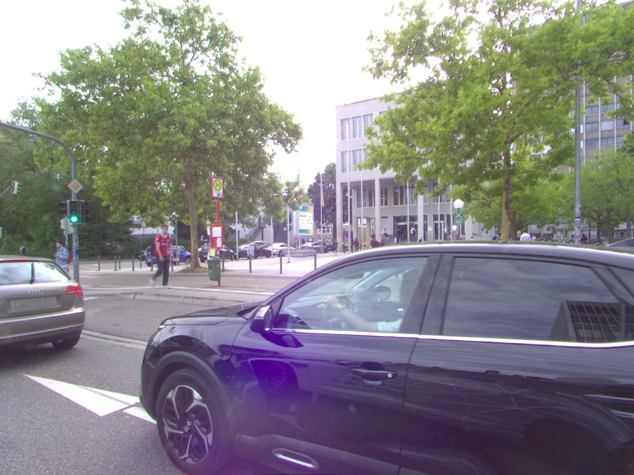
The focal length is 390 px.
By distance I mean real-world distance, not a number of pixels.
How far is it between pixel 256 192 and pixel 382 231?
40.6 meters

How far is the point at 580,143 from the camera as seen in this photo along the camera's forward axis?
34.5ft

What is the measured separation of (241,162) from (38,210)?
38489 millimetres

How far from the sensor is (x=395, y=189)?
205 ft

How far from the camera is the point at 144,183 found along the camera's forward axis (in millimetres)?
20126

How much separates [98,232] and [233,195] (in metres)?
30.1

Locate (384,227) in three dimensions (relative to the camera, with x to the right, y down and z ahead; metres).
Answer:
(9.62, -1.30, 56.10)

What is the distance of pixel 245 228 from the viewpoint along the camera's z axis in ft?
203

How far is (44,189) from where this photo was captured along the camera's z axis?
39639mm

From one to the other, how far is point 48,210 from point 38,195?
205cm

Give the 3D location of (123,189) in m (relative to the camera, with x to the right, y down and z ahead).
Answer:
(-9.82, -2.38, 19.29)

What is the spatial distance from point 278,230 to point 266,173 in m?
53.0

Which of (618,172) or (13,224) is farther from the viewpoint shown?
(13,224)

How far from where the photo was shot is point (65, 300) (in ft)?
17.3

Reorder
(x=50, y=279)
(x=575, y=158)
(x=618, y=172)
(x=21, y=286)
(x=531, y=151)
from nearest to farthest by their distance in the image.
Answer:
(x=21, y=286), (x=50, y=279), (x=575, y=158), (x=531, y=151), (x=618, y=172)

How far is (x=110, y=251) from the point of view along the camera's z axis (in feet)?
131

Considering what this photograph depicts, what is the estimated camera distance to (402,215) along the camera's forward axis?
54.6 metres

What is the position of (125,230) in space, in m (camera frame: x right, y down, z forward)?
(-21.00, -0.75, 41.44)

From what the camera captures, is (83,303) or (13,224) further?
(13,224)

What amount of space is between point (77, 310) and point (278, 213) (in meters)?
15.5

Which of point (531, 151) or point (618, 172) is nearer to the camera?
point (531, 151)

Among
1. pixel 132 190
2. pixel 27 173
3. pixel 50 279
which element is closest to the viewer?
pixel 50 279

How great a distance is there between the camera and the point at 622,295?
170 cm
